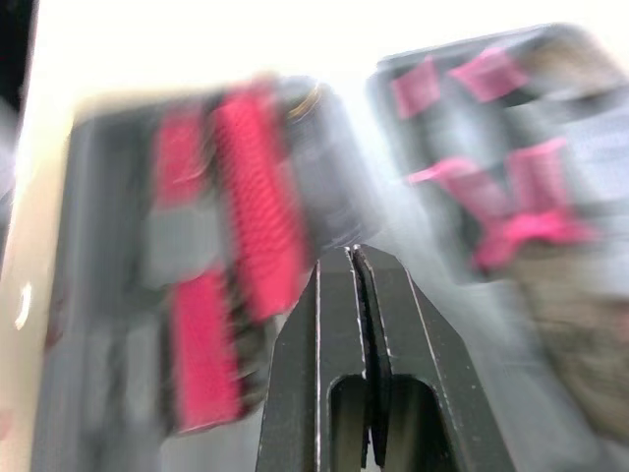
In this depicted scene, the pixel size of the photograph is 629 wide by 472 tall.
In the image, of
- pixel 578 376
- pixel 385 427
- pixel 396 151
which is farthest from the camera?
pixel 396 151

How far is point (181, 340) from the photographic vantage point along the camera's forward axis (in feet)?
0.426

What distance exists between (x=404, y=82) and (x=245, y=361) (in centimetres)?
14.0

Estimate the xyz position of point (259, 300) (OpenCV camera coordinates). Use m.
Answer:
(-0.020, 0.023, 0.134)

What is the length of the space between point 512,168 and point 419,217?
0.141 ft

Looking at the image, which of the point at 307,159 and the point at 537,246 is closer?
the point at 537,246

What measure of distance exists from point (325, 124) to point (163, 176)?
0.239 feet

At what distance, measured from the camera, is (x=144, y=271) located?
14.0 cm

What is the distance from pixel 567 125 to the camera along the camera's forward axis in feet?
0.508

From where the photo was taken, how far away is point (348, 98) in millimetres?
177

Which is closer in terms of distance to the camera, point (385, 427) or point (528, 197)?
point (385, 427)

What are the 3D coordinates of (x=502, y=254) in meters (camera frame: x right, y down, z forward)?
(0.064, 0.007, 0.132)

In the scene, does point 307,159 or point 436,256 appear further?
point 307,159

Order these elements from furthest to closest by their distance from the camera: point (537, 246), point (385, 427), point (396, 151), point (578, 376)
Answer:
point (396, 151) → point (537, 246) → point (578, 376) → point (385, 427)

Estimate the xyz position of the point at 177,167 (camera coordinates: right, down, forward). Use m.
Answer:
(-0.059, -0.028, 0.162)

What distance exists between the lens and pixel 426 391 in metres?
0.056

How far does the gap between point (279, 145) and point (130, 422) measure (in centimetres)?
11.5

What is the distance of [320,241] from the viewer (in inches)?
5.48

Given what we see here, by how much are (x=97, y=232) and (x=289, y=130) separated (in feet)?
0.291

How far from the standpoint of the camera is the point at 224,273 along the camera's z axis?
13.8 centimetres

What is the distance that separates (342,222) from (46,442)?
0.387 feet

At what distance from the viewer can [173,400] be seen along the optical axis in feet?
0.396

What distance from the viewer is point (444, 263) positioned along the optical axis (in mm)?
131
